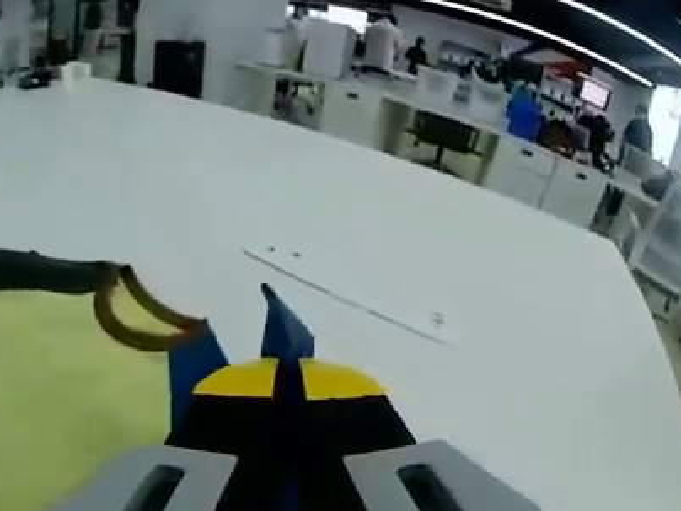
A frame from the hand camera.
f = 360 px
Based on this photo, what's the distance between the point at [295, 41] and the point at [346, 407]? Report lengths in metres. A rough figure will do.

2.73 meters

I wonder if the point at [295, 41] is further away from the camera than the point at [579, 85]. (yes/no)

no

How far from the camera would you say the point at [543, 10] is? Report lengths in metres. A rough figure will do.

4.16 meters

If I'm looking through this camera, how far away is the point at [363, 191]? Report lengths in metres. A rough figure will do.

0.69 meters

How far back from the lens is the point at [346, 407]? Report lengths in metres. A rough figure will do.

0.09 meters

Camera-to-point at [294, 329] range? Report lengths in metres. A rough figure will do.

0.13 meters

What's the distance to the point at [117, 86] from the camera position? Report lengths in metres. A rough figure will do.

1.12 meters

